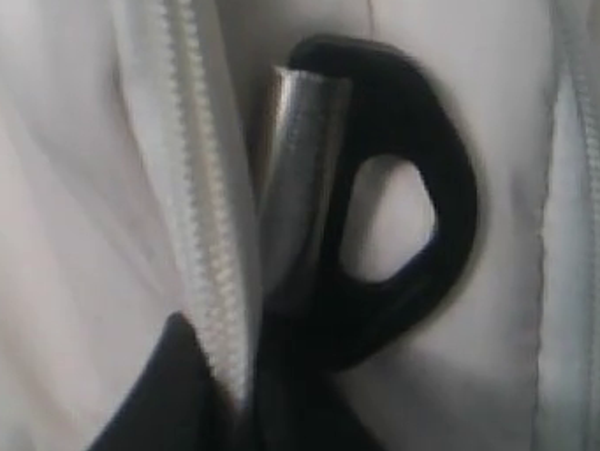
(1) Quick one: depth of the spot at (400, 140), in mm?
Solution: The spot at (400, 140) sits about 124 mm away.
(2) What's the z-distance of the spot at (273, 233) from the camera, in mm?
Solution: About 120 mm.
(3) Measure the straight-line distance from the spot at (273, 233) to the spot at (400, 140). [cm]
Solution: That's roughly 2.2 cm.
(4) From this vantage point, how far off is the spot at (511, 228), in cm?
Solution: Depth: 13.0 cm.
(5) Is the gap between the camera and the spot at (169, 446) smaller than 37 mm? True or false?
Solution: False
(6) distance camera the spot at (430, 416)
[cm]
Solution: Looks like 13.2 cm.
